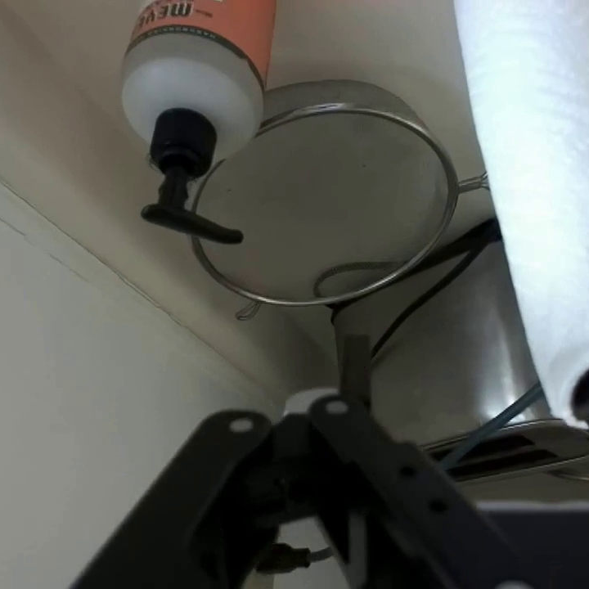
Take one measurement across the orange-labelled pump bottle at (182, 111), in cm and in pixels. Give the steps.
Physical span ≈ 6.0 cm
Edge pixels: (122, 103), (260, 123)
Span in pixels = √((260 - 122)² + (123 - 103)²) = 139 px
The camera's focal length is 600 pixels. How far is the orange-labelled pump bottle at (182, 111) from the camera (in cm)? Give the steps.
Distance from the camera = focal length × physical span / span in pixels = 600 × 6.0 / 139 = 25.9 cm
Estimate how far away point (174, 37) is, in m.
0.254
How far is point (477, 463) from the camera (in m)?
0.529
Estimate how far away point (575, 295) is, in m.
0.141
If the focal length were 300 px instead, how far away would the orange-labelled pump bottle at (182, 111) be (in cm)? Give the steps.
Distance from the camera = focal length × physical span / span in pixels = 300 × 6.0 / 139 = 12.9 cm
